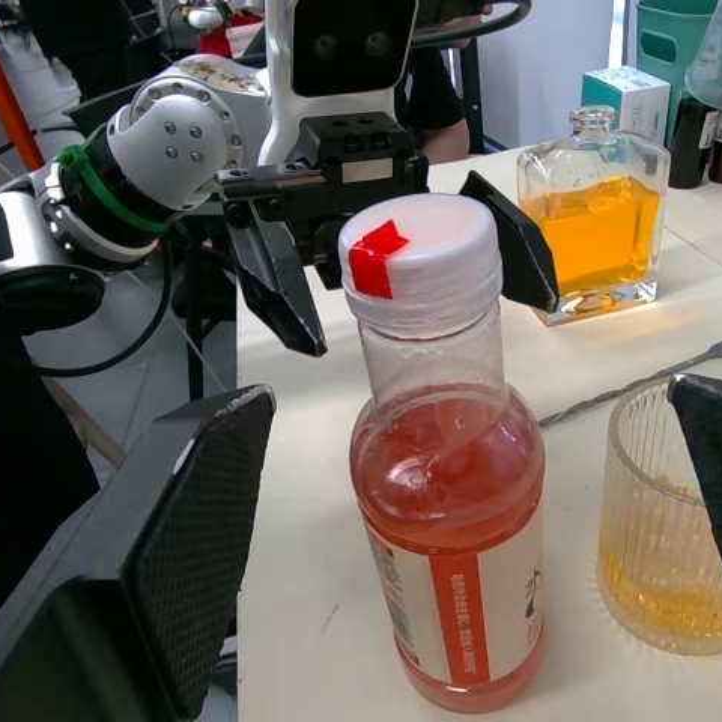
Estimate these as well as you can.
Hey, how wide's the cap @ (421,263)? Answer in centimeters. Format: JSON
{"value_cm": 3.6}
Please tell me the depth of the cap @ (421,263) as seen from the camera. Answer in centimeters. Format: JSON
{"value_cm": 12.6}
